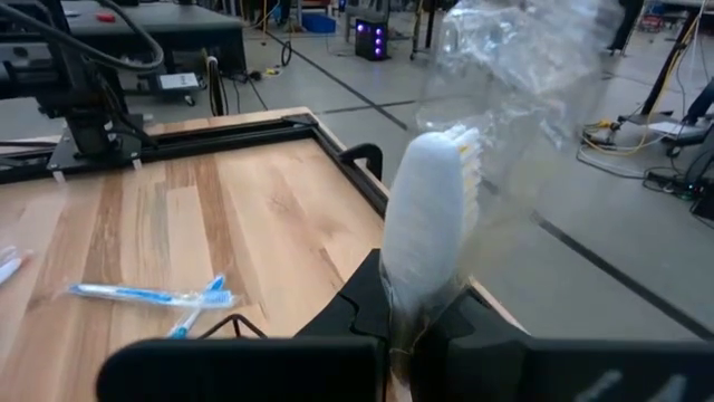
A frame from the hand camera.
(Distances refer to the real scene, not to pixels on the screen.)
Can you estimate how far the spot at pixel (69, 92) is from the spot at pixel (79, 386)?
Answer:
about 0.41 metres
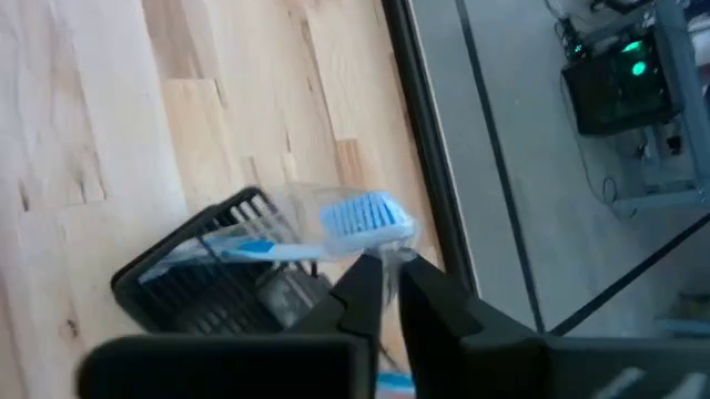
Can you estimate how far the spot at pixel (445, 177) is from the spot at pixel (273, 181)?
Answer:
about 0.18 metres
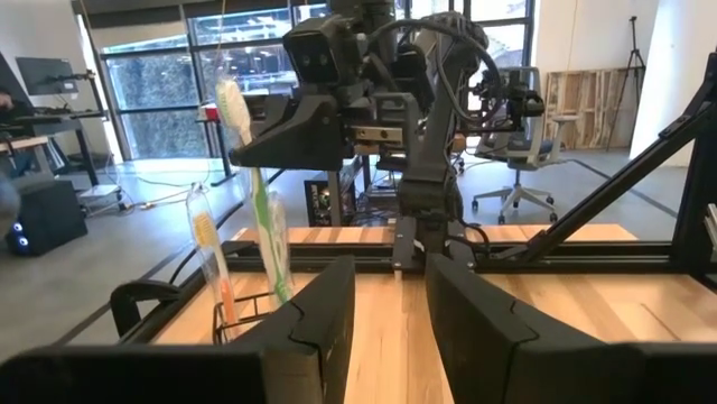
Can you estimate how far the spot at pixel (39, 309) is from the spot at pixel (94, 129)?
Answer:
about 3.04 metres
